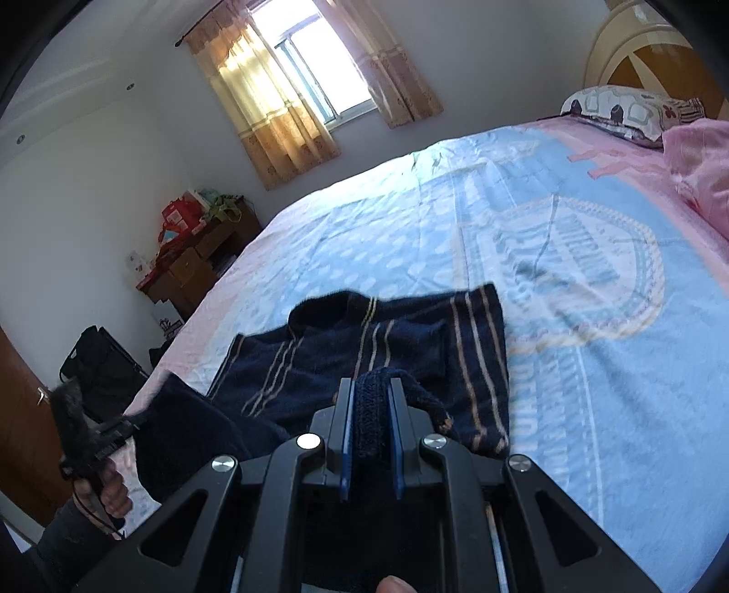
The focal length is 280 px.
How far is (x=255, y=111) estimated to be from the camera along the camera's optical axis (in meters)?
1.70

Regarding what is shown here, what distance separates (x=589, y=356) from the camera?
0.20 metres

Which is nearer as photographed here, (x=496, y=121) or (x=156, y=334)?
(x=496, y=121)

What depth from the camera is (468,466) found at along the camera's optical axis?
0.06 metres

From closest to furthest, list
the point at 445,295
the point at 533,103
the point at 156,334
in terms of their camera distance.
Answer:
1. the point at 445,295
2. the point at 533,103
3. the point at 156,334

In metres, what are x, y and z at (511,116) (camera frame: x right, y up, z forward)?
(1.019, 1.399, 1.422)

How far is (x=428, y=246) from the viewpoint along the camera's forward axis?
0.46m

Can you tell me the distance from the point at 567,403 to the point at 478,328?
119 millimetres

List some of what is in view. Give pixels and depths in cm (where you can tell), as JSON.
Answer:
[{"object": "pink blanket", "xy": [701, 173]}, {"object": "dark chair", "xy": [101, 364]}, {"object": "patterned pillow", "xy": [619, 110]}, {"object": "cluttered wooden desk", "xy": [201, 255], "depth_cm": 186.7}]

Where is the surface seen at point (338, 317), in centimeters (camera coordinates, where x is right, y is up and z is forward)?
(-4.2, -0.6, 39.4)

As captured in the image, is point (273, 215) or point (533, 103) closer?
point (533, 103)

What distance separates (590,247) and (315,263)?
1.828 feet

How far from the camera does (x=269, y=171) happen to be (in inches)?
81.14

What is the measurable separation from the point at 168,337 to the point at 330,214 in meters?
1.98

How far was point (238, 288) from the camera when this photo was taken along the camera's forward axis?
31.01 inches

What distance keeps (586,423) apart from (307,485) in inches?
8.50

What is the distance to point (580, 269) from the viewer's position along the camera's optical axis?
0.27m

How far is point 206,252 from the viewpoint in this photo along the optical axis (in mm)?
1907
